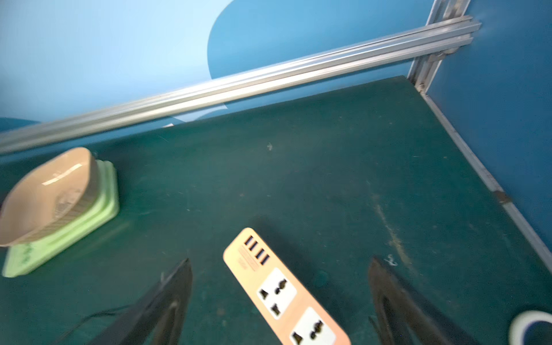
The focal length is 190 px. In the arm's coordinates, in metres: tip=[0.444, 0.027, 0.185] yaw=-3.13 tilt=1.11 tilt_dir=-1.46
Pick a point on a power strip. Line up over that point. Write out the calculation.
Power strip: at (283, 293)
Going straight down, the gripper lands at: (303, 295)
Gap right in the image ≈ -0.021 m
Gap up in the image ≈ 0.002 m
Image right, in the arm's axes = (cos(yaw), sin(yaw)) = (cos(-3.13), sin(-3.13)) = (-1.000, -0.012)
Image up, in the arm's axes = (-sin(yaw), cos(yaw)) = (0.012, -1.000)
Move = gap right · image right + gap up · image up = -0.021 · (-1.000, -0.012) + 0.002 · (0.012, -1.000) = (0.021, -0.002) m
Target = tip + move = (0.444, 0.027) + (0.021, -0.002) = (0.465, 0.025) m
Length of the move = √(0.021² + (-0.002)²) = 0.021 m
Already lined up (within 0.02 m)? 0.021 ≥ 0.02, so no
